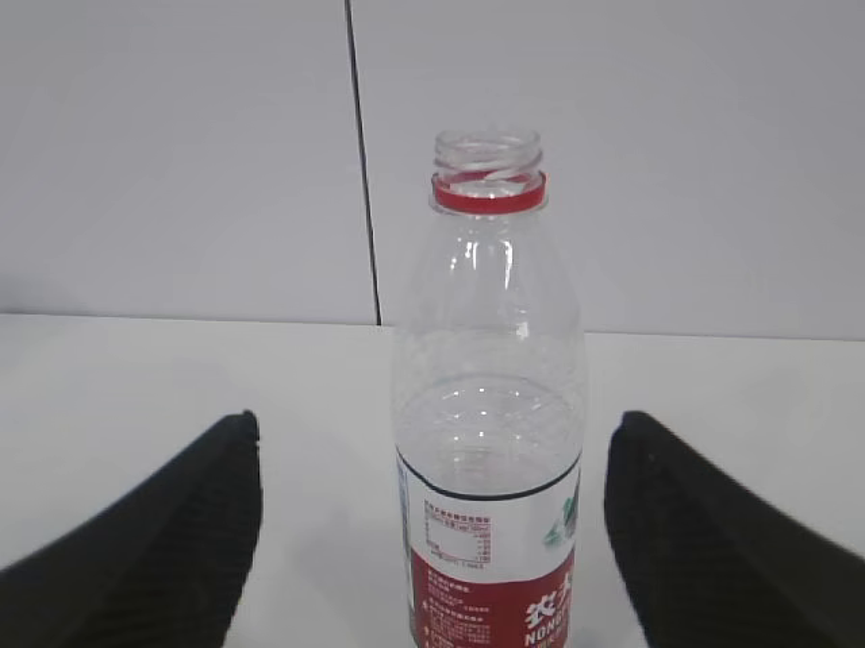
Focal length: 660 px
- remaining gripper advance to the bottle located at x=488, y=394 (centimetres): 6
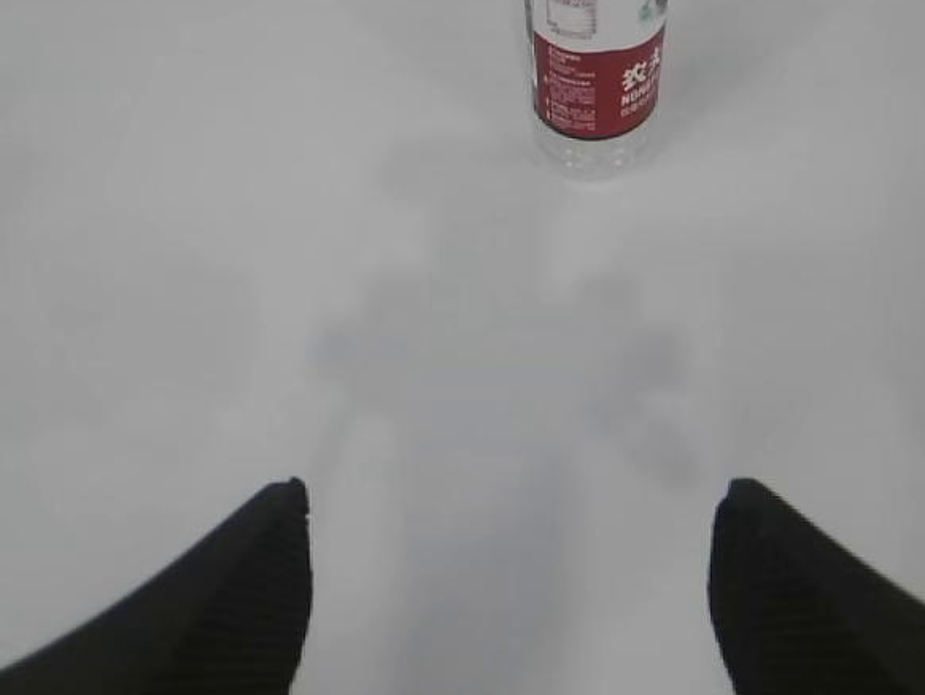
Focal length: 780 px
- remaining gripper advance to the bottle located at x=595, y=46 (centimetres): 25
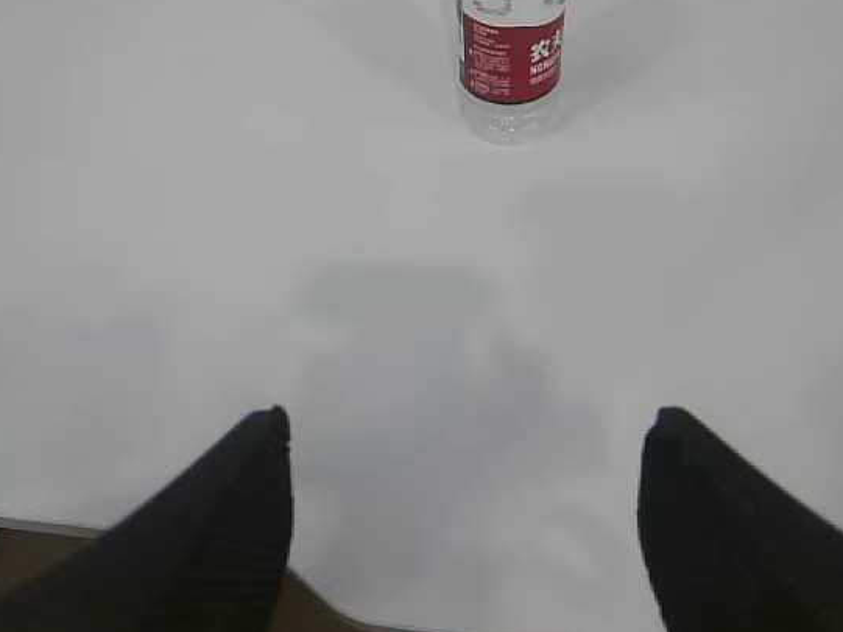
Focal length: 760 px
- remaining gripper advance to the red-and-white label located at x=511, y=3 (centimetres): 33
